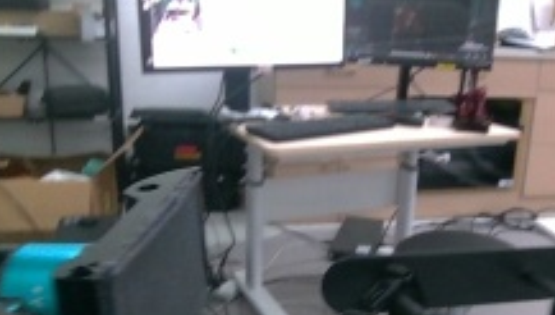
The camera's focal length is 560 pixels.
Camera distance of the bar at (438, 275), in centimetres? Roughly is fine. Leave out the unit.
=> 22
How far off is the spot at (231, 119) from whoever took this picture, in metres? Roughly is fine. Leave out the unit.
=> 1.55
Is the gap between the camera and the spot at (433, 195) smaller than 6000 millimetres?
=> Yes
